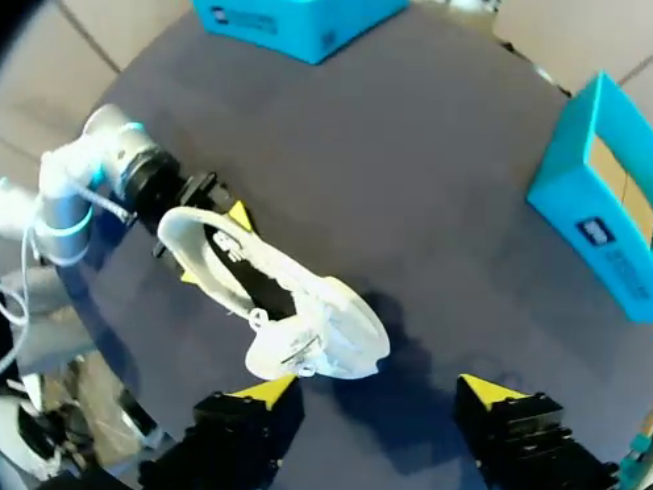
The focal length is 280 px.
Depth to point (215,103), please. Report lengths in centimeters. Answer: 42.1 centimeters.
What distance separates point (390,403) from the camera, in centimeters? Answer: 31.0 centimeters.
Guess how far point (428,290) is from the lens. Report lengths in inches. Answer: 13.0 inches.
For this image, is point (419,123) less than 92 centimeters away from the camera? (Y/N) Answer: Y.
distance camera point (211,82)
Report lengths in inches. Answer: 17.1 inches.
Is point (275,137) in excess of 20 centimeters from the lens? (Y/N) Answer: Y.
